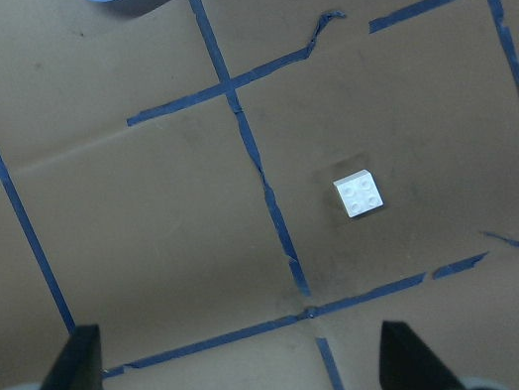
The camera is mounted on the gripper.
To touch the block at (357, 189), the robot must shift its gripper twelve centimetres to the right, two centimetres up and twenty-five centimetres forward.
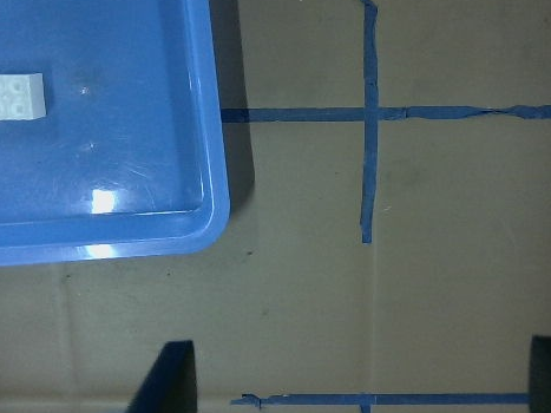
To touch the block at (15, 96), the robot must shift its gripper twenty-three centimetres to the left, eight centimetres up and twenty-four centimetres forward.
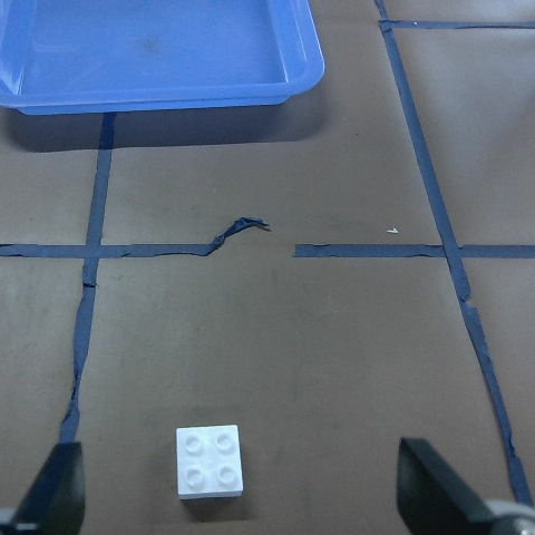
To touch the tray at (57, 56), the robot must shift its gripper fourteen centimetres to the left, twenty-one centimetres up and thirty-one centimetres forward.
